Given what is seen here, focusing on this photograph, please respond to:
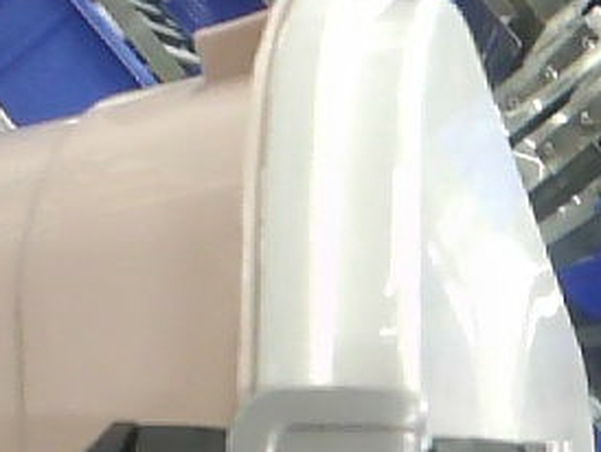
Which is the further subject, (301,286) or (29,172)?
(29,172)

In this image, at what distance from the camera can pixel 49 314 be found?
0.15 meters

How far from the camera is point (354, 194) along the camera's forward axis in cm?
11.6

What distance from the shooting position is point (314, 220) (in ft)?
0.37

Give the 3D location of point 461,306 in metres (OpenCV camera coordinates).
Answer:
(0.023, 0.011, 0.154)

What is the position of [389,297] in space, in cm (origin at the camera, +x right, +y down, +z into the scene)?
(0.9, 0.7, 10.8)

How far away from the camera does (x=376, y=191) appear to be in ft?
0.38

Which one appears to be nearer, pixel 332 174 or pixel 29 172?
pixel 332 174

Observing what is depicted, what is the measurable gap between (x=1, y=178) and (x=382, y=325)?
0.265ft

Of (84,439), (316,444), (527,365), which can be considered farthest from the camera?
(527,365)

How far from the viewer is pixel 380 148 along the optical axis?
119 mm

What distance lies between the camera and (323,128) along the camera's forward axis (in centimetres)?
11.9

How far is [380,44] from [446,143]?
19 millimetres

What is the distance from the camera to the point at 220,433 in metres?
0.11

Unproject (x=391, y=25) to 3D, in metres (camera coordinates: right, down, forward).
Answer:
(0.011, -0.025, 0.138)

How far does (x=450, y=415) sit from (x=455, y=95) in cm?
4.5

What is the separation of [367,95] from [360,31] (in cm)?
1.0

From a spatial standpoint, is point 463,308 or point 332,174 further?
point 463,308

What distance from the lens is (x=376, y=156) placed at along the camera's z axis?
0.389 ft

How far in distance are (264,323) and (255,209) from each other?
15 mm

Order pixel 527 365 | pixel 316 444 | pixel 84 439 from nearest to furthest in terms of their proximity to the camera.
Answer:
pixel 316 444
pixel 84 439
pixel 527 365

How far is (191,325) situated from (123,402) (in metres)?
0.01

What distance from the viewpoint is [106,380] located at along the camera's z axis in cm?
13.8
